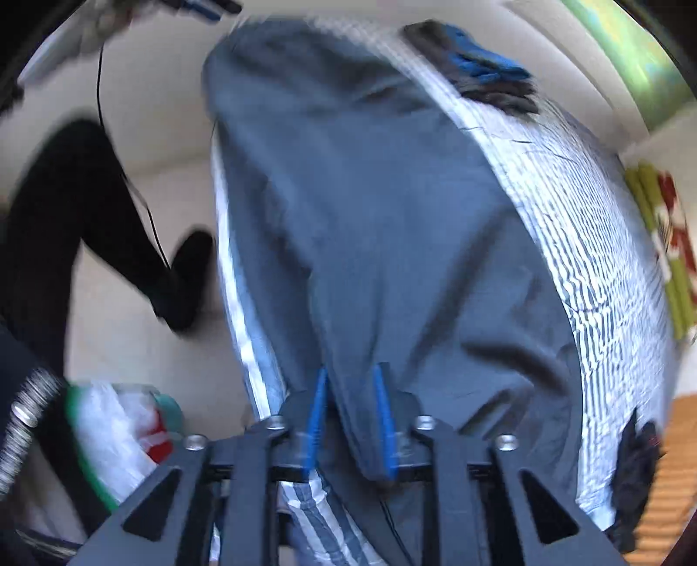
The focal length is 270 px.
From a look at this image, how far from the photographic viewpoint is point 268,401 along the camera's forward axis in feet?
0.378

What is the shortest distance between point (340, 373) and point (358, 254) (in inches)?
2.48

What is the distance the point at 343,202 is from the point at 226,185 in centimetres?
7.6

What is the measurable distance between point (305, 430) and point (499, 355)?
134 millimetres

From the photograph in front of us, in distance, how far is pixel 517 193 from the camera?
0.815 feet

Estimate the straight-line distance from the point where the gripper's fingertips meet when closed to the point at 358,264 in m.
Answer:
0.056

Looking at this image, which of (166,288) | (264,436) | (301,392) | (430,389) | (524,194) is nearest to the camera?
(264,436)

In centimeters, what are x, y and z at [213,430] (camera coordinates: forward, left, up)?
(56.2, 35.1, -33.7)

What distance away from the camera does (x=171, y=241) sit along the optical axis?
2.083 ft

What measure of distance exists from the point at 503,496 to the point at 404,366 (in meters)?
0.089

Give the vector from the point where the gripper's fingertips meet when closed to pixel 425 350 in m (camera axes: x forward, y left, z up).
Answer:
(0.010, -0.039, 0.009)

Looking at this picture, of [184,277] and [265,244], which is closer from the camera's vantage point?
[265,244]

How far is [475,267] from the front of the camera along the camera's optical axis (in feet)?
0.529

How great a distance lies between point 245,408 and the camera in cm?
59.9

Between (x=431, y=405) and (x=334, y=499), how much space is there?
7.4 cm

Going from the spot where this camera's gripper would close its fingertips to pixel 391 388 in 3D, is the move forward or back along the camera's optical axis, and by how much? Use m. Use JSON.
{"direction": "back", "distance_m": 0.038}

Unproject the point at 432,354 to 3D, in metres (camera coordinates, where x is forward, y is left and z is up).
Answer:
(0.142, -0.046, -0.031)

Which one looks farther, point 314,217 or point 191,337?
point 191,337

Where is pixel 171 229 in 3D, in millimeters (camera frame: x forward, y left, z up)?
(645, 527, 203)

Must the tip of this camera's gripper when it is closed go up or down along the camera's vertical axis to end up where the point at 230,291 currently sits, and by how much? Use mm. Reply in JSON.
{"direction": "up", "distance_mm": 40}

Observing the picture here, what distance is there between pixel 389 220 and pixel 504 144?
268 millimetres

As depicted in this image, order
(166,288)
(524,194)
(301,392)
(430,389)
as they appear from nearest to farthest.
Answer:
1. (301,392)
2. (430,389)
3. (524,194)
4. (166,288)

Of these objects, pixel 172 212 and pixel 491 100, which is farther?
pixel 172 212

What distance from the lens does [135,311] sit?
1.931 feet

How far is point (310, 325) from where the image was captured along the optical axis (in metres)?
0.126

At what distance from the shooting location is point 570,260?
0.817 ft

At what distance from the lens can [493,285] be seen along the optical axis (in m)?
0.164
